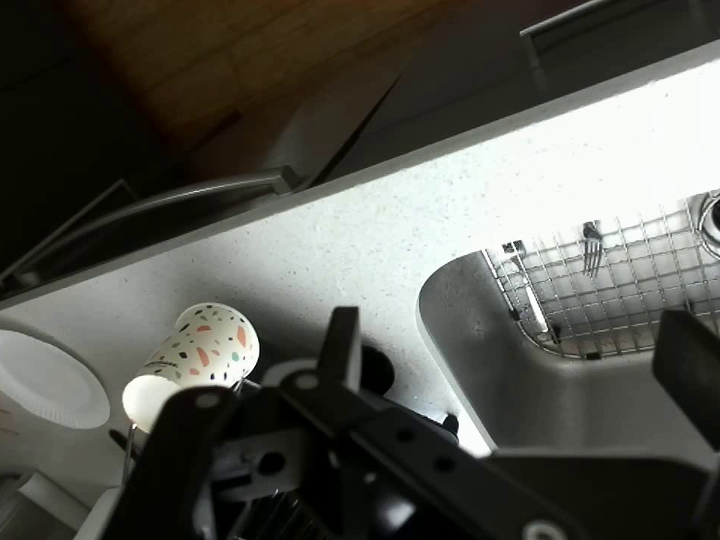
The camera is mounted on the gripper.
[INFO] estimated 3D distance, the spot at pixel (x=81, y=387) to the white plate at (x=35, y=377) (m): 0.09
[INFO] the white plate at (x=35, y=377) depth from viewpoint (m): 0.90
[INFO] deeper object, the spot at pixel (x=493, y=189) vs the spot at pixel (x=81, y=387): spot at pixel (x=81, y=387)
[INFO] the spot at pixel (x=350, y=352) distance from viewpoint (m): 0.13
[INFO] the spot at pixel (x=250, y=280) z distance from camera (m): 0.61
